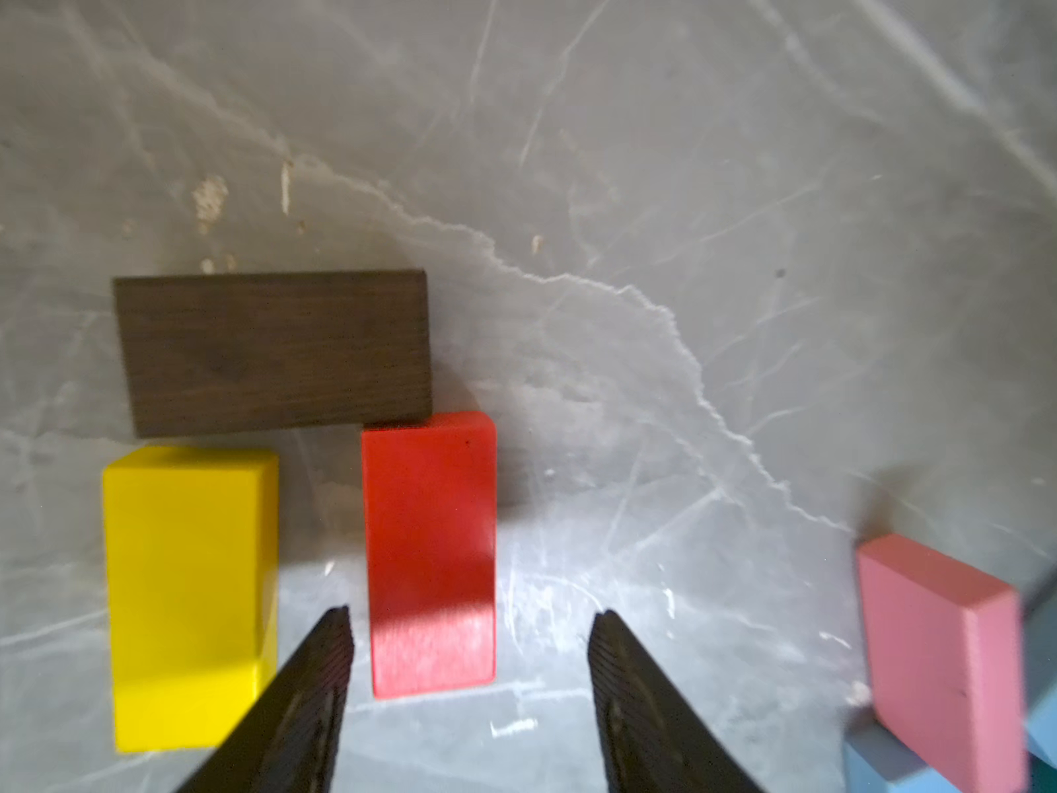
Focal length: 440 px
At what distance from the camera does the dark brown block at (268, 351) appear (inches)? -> Roughly 3.5 inches
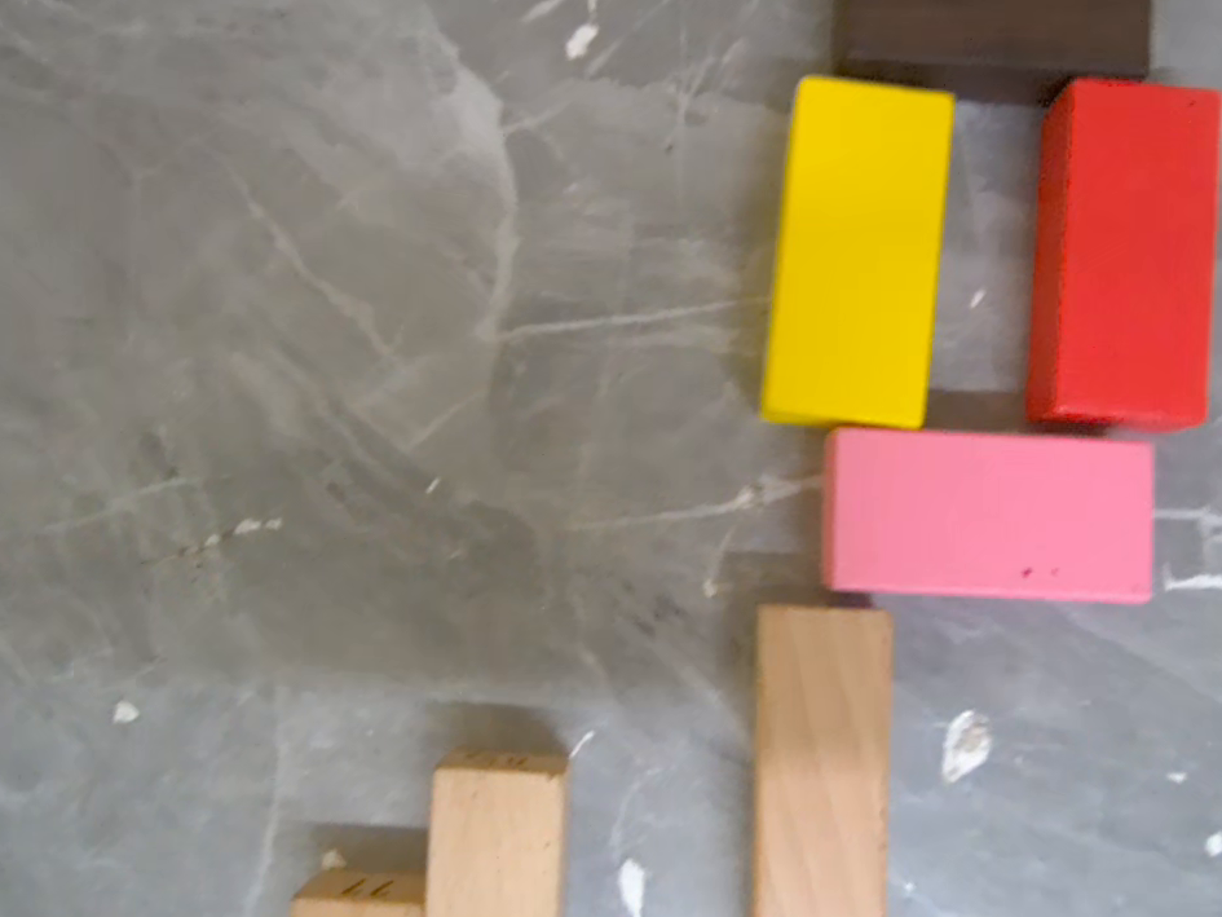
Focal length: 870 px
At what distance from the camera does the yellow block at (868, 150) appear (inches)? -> Roughly 6.5 inches
